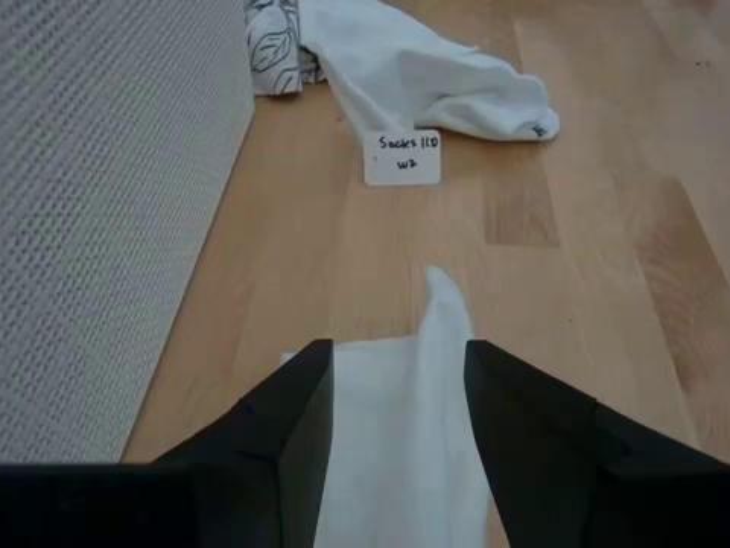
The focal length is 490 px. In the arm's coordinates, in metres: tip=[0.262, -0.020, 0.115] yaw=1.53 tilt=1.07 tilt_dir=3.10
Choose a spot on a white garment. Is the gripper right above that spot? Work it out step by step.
White garment: pixel (411, 81)
Spot straight below the gripper: (386, 502)
Gap right in the image ≈ 0.025 m
Gap up in the image ≈ 0.253 m
Image right, in the arm's axes = (cos(yaw), sin(yaw)) = (cos(1.53), sin(1.53)) = (0.041, 0.999)
Image up, in the arm's axes = (-sin(yaw), cos(yaw)) = (-0.999, 0.041)
Move = gap right × image right + gap up × image up = 0.025 × (0.041, 0.999) + 0.253 × (-0.999, 0.041) = (-0.252, 0.035) m
New position = tip + move = (0.262, -0.020) + (-0.252, 0.035) = (0.010, 0.015) m
Distance to move = √((-0.252)² + 0.035²) = 0.254 m
Lined up (within 0.02 m)? 0.254 ≥ 0.02, so no
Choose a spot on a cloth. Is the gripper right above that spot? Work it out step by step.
Cloth: pixel (405, 495)
Spot straight below the gripper: (386, 502)
Gap right in the image ≈ 0.007 m
Gap up in the image ≈ 0.004 m
Image right, in the arm's axes = (cos(yaw), sin(yaw)) = (cos(1.53), sin(1.53)) = (0.041, 0.999)
Image up, in the arm's axes = (-sin(yaw), cos(yaw)) = (-0.999, 0.041)
Move = gap right × image right + gap up × image up = 0.007 × (0.041, 0.999) + 0.004 × (-0.999, 0.041) = (-0.004, 0.007) m
New position = tip + move = (0.262, -0.020) + (-0.004, 0.007) = (0.258, -0.013) m
Distance to move = √((-0.004)² + 0.007²) = 0.008 m
Lined up (within 0.02 m)? 0.008 < 0.02, so yes
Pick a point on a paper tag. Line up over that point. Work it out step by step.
Paper tag: pixel (402, 152)
Spot straight below the gripper: (386, 502)
Gap right in the image ≈ 0.017 m
Gap up in the image ≈ 0.213 m
Image right, in the arm's axes = (cos(yaw), sin(yaw)) = (cos(1.53), sin(1.53)) = (0.041, 0.999)
Image up, in the arm's axes = (-sin(yaw), cos(yaw)) = (-0.999, 0.041)
Move = gap right × image right + gap up × image up = 0.017 × (0.041, 0.999) + 0.213 × (-0.999, 0.041) = (-0.212, 0.026) m
New position = tip + move = (0.262, -0.020) + (-0.212, 0.026) = (0.050, 0.006) m
Distance to move = √((-0.212)² + 0.026²) = 0.214 m
Lined up already (within 0.02 m)? 0.214 ≥ 0.02, so no
